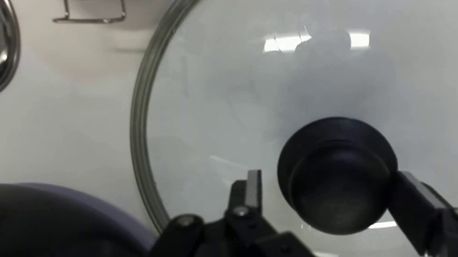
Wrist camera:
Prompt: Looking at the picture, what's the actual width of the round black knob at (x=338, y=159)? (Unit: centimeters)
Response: 6.0 centimeters or so.

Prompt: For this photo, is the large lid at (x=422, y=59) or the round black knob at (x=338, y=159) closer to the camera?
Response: The nearer one is the round black knob.

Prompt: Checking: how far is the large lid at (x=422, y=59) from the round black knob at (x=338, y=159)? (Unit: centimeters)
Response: ~8.2 centimeters

